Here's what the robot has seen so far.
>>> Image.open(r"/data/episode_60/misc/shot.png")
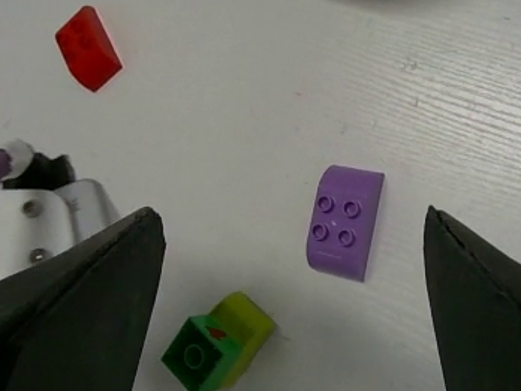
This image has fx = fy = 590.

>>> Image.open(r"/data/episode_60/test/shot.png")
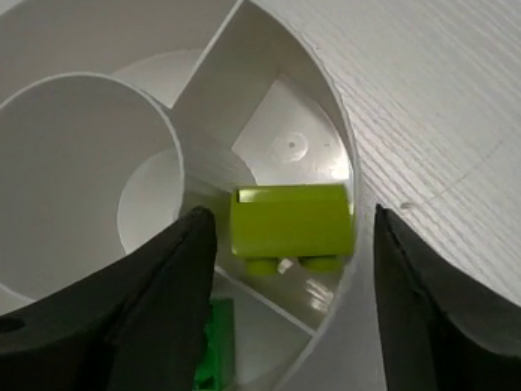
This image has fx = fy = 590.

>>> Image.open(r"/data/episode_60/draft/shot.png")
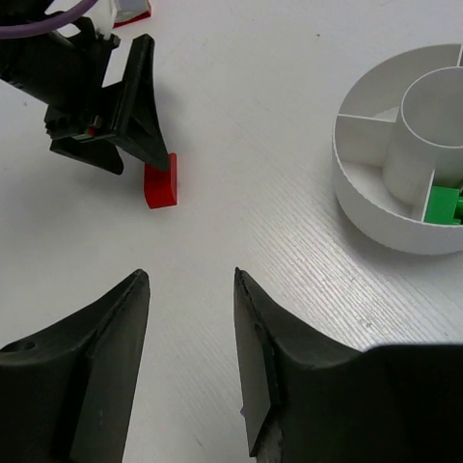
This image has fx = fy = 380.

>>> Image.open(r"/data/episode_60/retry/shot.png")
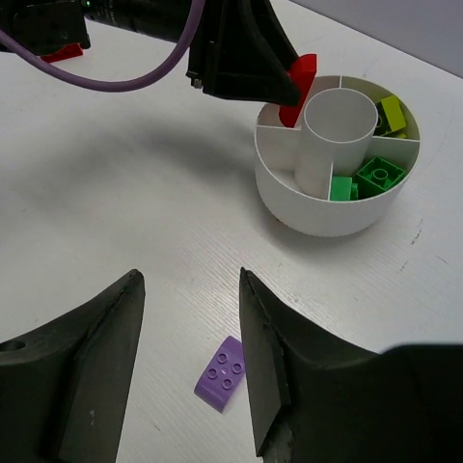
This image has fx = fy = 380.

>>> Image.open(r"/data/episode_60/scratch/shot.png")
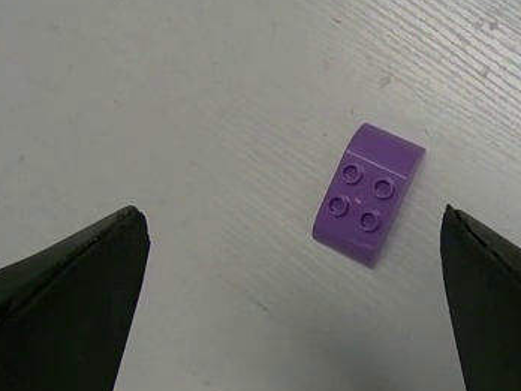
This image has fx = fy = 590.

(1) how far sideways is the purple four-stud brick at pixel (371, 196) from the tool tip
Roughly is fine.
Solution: right by 3 cm
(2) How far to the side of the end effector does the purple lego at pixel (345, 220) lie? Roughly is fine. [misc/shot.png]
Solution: right by 2 cm
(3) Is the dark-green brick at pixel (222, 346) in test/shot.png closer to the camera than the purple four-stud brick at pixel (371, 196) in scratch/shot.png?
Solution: yes
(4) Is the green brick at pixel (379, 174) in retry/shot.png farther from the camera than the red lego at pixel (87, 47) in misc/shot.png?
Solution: no
